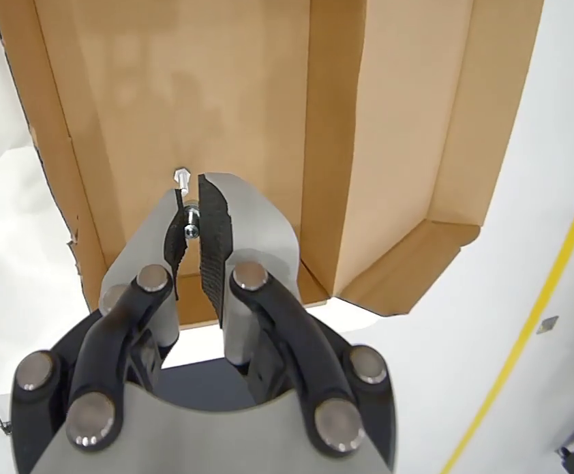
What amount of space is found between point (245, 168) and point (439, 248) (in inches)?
9.96

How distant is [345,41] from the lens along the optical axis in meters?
0.220

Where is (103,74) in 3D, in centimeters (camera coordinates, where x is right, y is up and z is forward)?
(-14.0, 12.3, 21.5)

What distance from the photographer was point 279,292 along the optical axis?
8.7cm

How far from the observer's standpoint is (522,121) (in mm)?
1321

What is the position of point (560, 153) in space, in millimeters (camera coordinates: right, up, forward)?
(1129, 345, 1486)

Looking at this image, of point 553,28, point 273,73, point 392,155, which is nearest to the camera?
point 273,73

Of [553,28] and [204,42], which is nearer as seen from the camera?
[204,42]

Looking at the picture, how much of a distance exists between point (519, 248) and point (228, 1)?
6.273ft

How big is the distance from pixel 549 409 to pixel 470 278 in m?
2.250

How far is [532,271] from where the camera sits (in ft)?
6.193

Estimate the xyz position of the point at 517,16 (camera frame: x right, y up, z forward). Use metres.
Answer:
(0.228, 0.215, 0.328)

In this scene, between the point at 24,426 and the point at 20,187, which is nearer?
the point at 24,426

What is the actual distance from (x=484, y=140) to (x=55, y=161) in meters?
0.435

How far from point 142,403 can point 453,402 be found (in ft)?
9.359

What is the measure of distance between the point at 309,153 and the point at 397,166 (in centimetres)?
9.0

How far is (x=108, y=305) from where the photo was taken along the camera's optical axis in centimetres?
7.8

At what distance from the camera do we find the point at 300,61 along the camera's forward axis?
0.854 ft

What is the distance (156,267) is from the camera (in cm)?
8.6

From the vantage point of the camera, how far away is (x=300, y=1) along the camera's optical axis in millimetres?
236

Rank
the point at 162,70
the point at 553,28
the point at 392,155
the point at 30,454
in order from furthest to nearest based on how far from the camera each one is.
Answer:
the point at 553,28, the point at 392,155, the point at 162,70, the point at 30,454

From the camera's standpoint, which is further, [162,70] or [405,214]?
[405,214]

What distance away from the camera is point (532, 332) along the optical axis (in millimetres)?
2248
